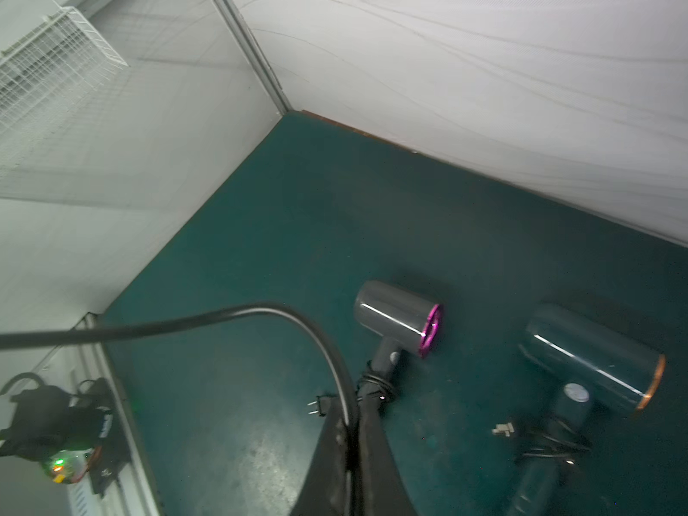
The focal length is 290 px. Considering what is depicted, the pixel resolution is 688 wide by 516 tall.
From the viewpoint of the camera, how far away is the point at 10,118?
506mm

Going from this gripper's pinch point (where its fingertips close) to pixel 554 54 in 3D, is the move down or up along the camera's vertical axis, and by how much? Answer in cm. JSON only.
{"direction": "up", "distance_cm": 27.6}

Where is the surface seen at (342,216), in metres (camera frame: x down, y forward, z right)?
(-0.083, 0.607, -0.002)

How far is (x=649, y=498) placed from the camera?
0.949ft

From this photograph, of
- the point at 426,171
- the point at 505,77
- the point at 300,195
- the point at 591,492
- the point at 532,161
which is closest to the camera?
the point at 591,492

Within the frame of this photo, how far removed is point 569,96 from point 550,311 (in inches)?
9.96

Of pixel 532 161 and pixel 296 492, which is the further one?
pixel 532 161

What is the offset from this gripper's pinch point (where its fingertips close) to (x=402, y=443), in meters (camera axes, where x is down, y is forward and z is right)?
(0.179, 0.289, 0.076)

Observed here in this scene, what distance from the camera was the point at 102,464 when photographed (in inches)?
20.92

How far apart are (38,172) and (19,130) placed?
80 millimetres

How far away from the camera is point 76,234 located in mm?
666

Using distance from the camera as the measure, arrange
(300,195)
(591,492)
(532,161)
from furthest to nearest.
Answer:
(300,195)
(532,161)
(591,492)

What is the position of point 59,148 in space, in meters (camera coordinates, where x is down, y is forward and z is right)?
(-0.204, 0.583, -0.568)

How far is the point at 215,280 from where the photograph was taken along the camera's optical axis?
655mm

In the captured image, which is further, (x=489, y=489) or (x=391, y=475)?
(x=489, y=489)

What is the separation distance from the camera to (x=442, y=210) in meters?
0.528

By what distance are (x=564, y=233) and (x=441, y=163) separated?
9.68 inches

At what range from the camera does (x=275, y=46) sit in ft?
2.483

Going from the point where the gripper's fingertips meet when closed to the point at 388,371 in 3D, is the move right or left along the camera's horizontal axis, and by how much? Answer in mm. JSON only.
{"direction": "right", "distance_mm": 59}

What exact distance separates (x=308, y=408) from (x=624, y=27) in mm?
570

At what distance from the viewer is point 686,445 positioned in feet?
0.971

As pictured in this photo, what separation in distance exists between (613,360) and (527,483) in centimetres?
14.7

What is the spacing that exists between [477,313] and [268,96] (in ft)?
2.485

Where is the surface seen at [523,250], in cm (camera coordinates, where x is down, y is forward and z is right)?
(-1.1, 44.5, 27.9)

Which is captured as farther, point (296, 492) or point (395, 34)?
point (395, 34)

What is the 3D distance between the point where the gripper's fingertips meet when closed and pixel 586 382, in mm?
344

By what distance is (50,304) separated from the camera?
0.698 meters
